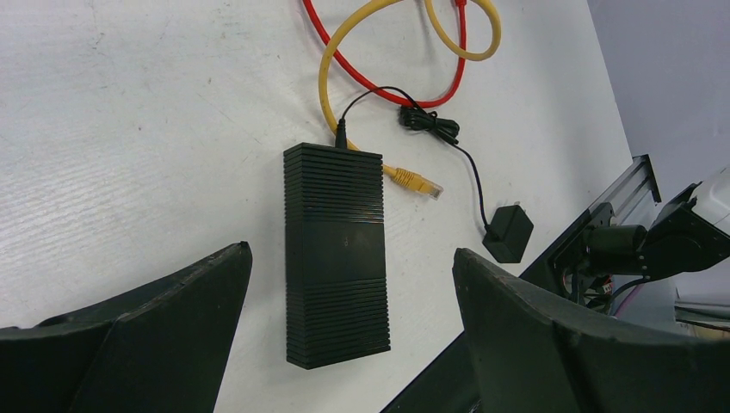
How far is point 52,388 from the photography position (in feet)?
0.189

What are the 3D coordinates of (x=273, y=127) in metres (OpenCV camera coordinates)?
(-0.061, -0.057, 0.253)

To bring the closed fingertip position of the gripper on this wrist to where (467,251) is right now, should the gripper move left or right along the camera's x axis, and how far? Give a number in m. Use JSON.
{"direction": "right", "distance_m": 0.043}

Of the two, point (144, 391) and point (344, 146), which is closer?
point (144, 391)

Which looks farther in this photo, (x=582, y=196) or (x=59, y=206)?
(x=582, y=196)

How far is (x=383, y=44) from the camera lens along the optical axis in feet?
1.056

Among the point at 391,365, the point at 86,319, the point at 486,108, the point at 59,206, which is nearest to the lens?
the point at 86,319

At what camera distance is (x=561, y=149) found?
1.614ft

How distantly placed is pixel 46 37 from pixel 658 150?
0.821m

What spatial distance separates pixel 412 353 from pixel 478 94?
0.885ft

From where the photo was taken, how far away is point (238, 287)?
0.139m

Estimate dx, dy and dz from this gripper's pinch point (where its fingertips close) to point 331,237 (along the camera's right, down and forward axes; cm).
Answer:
(-1.5, 0.0, 9.1)

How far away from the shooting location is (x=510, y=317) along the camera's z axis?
90 millimetres

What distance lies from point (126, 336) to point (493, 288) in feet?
0.290

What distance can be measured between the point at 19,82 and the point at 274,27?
149 mm

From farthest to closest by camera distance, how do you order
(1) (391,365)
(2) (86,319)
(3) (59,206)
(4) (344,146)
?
1. (1) (391,365)
2. (4) (344,146)
3. (3) (59,206)
4. (2) (86,319)

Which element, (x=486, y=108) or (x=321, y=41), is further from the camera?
(x=486, y=108)

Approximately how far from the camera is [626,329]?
0.069 m

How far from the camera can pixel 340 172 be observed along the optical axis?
25.0cm

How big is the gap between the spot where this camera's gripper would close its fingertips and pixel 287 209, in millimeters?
109

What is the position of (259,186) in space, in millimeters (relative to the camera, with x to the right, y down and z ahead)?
(-68, -16, 243)

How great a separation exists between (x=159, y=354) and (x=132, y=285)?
134 millimetres

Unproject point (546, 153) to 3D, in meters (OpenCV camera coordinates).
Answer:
(0.231, -0.072, 0.466)

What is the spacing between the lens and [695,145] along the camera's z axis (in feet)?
1.991

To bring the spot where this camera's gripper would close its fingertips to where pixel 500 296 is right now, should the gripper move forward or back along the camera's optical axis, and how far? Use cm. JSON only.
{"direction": "back", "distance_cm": 5.3}

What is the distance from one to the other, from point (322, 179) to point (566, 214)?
0.375 m

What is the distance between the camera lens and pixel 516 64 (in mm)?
448
